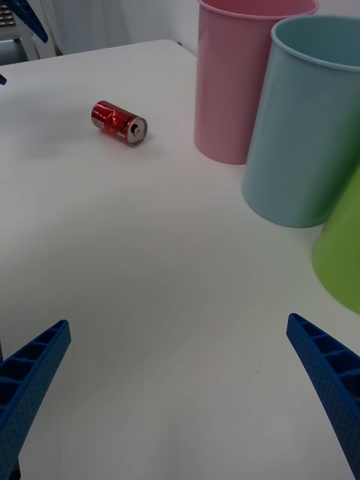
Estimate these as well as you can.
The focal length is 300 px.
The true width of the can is 5 cm.
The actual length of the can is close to 11 cm.
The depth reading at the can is 52 cm.
